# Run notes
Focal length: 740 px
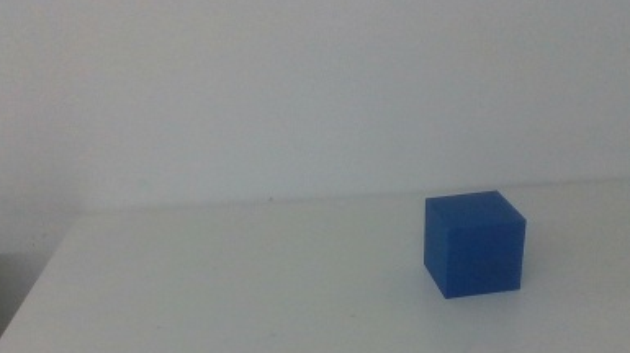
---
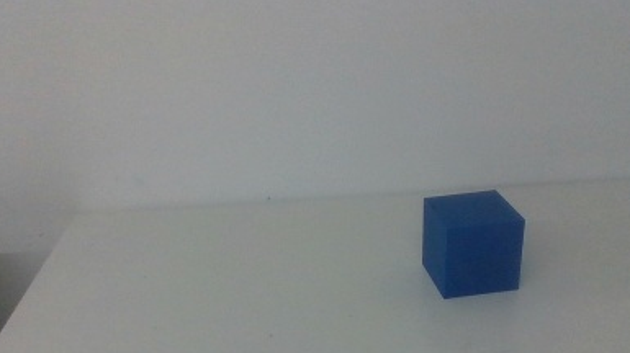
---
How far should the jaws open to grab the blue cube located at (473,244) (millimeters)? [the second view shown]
65 mm

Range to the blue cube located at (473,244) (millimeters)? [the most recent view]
464 mm

